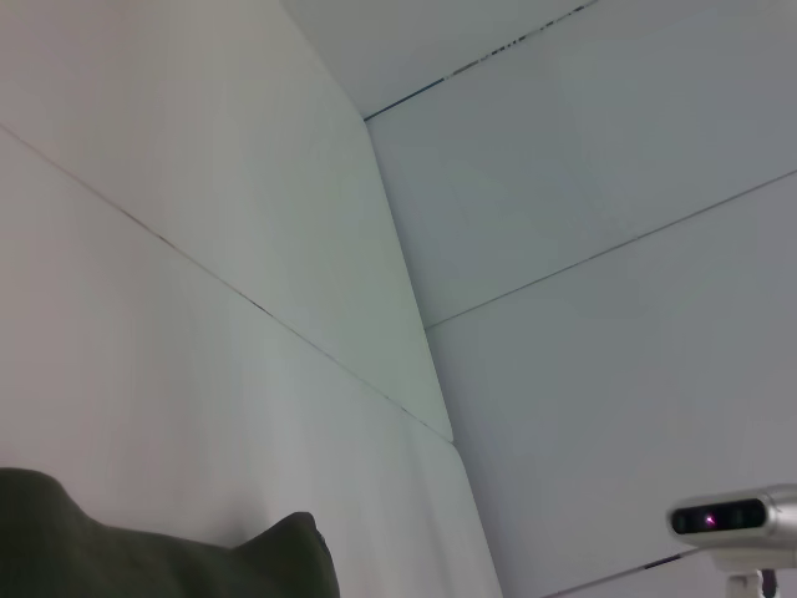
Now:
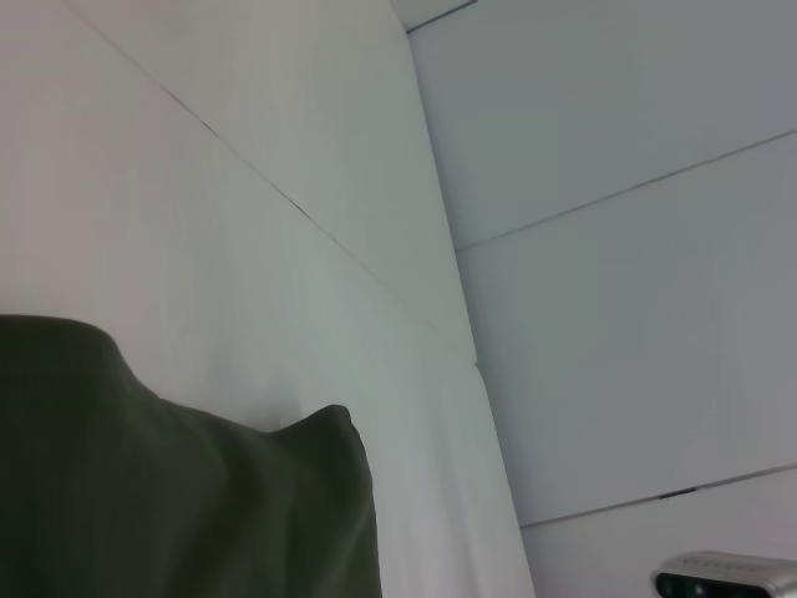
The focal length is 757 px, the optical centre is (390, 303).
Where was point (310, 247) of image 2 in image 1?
[272, 346]
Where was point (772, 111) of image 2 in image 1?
[718, 178]
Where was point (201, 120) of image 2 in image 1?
[154, 235]
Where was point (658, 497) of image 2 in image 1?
[642, 568]
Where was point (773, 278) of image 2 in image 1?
[735, 339]
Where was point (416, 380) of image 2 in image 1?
[389, 467]
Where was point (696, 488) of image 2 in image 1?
[681, 556]
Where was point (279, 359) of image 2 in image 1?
[241, 466]
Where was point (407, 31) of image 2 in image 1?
[365, 119]
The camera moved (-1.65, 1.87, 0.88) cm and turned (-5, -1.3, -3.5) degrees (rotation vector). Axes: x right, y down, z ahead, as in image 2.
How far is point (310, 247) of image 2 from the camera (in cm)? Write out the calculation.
Same point in image 1: (272, 346)
Lens distortion: small
With the camera's turn undone = (272, 346) rotated by (5, 1.3, 3.5) degrees = (289, 273)
Disparity in y = 273 − 247 = 26 px
Pixels from centre = 273 − 303 = -30 px
Depth = (focal length × move down − pixels from centre × move ahead) ÷ disparity = (757 × 1.87 − (-30) × 0.88) ÷ 26 = (1415.59 − (-26.4)) ÷ 26 = 1441.99 ÷ 26 = 55.5 cm
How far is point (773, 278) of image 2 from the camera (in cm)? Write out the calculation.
Same point in image 1: (735, 339)
Lens distortion: small
With the camera's turn undone = (735, 339) rotated by (5, 1.3, 3.5) degrees = (755, 295)
Disparity in x = 755 − 773 = -18 px
Pixels from centre = 755 − 390 = 365 px
Depth = (focal length × move right − pixels from centre × move ahead) ÷ disparity = (757 × (-1.65) − 365 × 0.88) ÷ (-18) = (-1249.05 − 321.2) ÷ (-18) = -1570.25 ÷ (-18) = 87.2 cm
